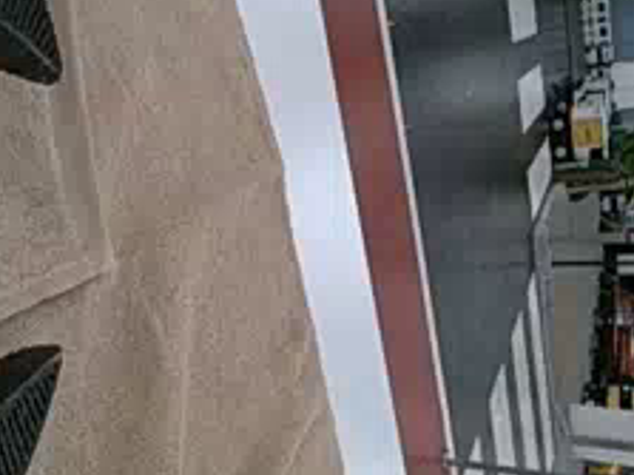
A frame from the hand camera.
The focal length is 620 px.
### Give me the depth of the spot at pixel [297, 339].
0.42 metres

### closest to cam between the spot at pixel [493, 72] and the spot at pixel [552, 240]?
the spot at pixel [493, 72]

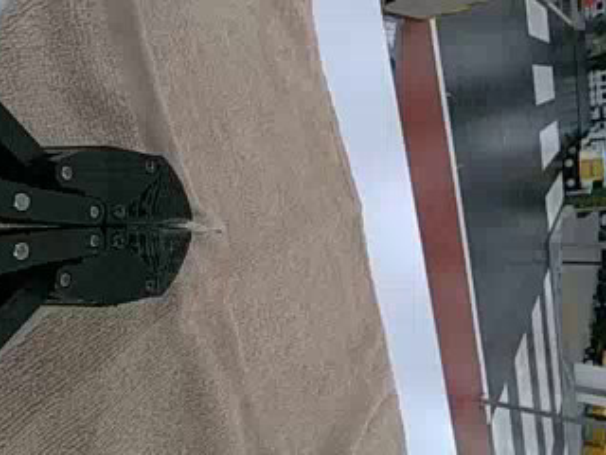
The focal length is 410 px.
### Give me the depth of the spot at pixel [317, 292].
0.33 metres

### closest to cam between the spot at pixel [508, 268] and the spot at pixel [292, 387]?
the spot at pixel [292, 387]

